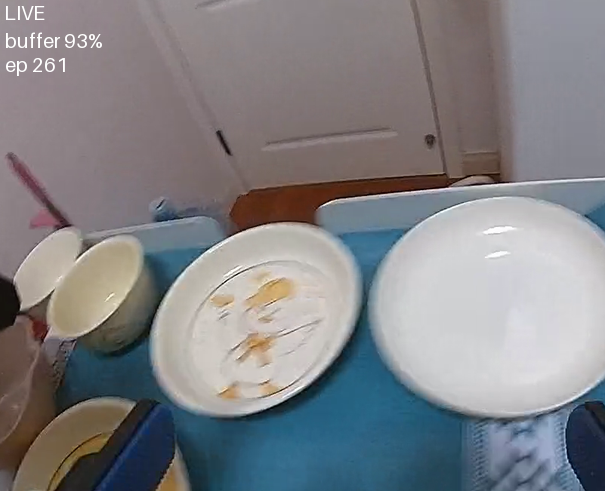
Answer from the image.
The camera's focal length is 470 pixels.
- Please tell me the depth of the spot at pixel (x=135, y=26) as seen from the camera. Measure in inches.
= 46.7
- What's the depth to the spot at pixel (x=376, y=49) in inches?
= 46.6
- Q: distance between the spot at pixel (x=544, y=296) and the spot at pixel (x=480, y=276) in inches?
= 2.0
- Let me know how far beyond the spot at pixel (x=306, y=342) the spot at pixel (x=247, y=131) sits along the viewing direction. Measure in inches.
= 46.2
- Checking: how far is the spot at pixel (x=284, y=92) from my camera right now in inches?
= 54.1
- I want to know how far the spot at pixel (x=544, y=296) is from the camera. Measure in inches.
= 12.0
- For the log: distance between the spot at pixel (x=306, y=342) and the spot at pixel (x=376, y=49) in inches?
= 41.4
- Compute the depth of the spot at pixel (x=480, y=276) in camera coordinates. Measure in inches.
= 13.2
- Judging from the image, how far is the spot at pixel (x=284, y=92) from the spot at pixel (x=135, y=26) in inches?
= 19.8
